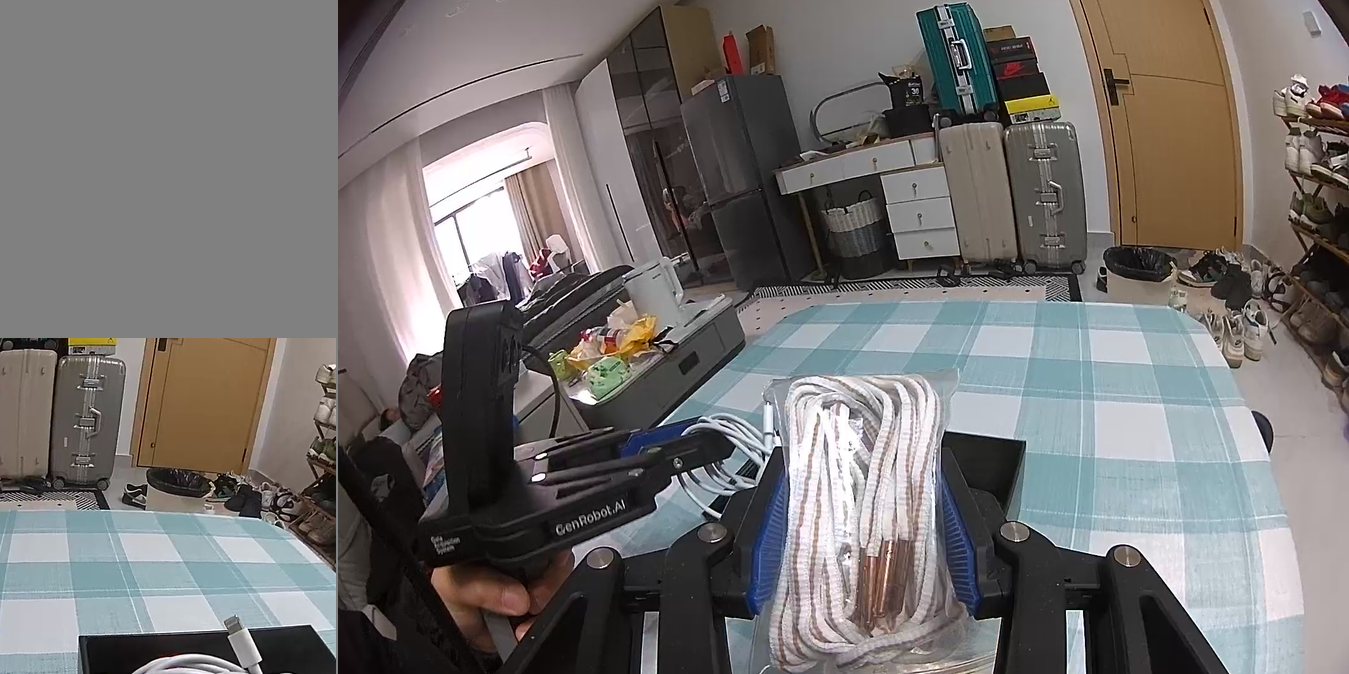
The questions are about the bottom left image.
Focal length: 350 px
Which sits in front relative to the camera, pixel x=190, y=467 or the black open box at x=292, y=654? the black open box at x=292, y=654
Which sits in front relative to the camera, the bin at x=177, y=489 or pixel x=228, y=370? the bin at x=177, y=489
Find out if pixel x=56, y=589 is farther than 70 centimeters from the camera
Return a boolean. false
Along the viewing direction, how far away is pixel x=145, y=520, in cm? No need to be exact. 55 centimeters
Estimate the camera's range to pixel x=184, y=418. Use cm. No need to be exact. 244 centimeters
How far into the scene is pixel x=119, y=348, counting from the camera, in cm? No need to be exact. 211 centimeters
